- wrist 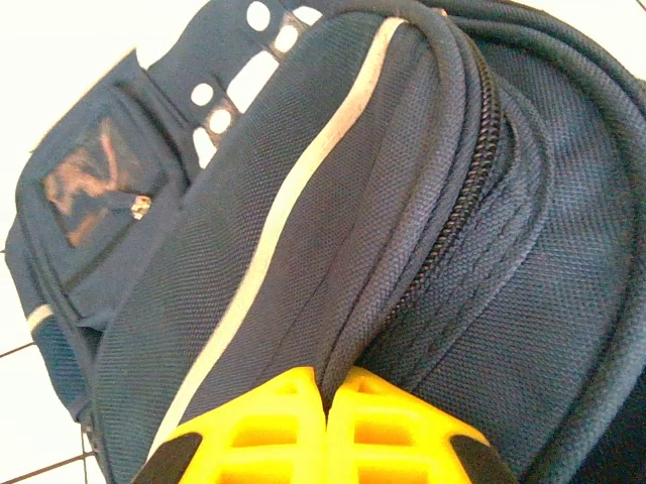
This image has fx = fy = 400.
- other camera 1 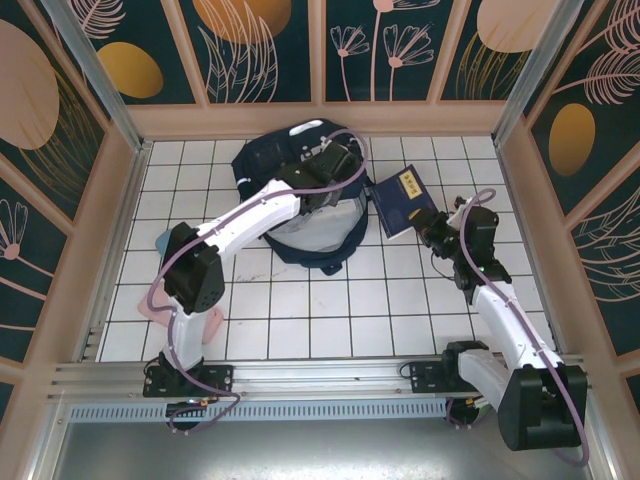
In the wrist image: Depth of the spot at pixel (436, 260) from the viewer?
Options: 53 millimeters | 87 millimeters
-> 87 millimeters
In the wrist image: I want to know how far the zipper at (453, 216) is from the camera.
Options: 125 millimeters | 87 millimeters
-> 87 millimeters
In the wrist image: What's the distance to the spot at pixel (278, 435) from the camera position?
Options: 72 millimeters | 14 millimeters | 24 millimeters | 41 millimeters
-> 72 millimeters
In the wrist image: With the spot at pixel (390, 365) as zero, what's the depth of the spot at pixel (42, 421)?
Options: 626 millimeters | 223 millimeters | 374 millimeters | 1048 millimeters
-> 223 millimeters
